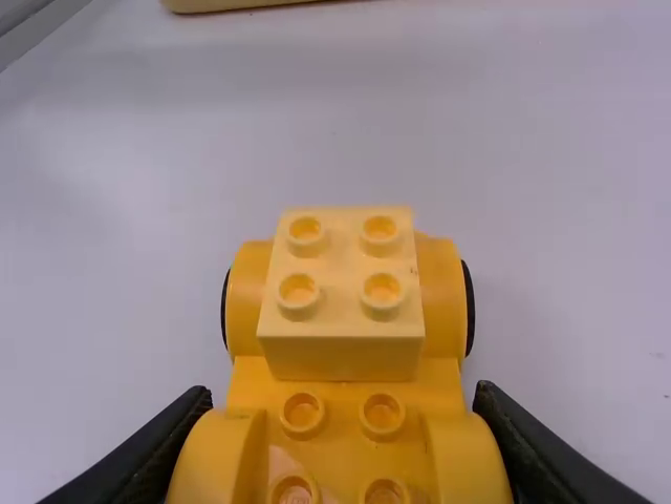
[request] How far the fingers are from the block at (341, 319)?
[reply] 3.1 cm in a straight line.
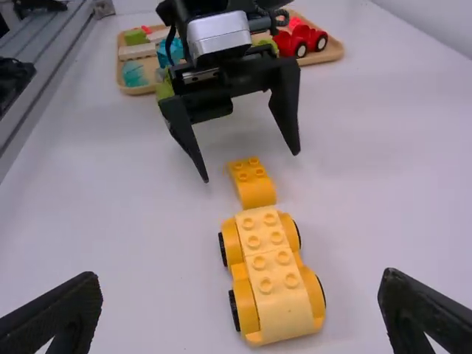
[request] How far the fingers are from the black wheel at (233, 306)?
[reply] 10.2 cm in a straight line.
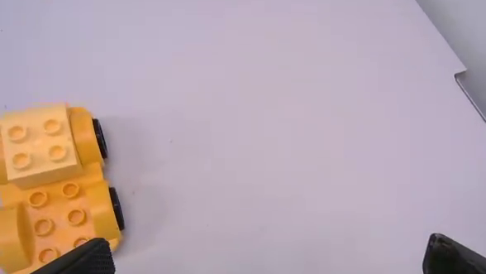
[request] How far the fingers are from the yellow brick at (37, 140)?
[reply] 14.9 cm in a straight line.
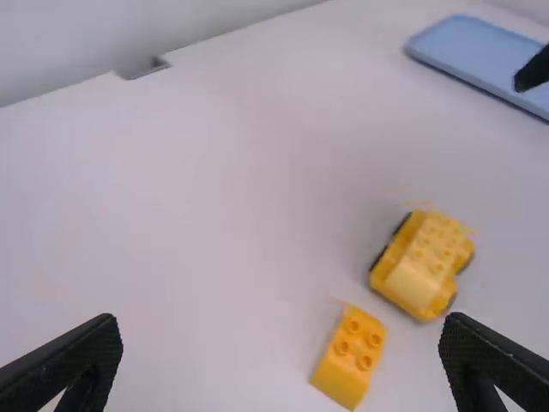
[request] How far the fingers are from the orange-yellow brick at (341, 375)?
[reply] 13.6 cm in a straight line.
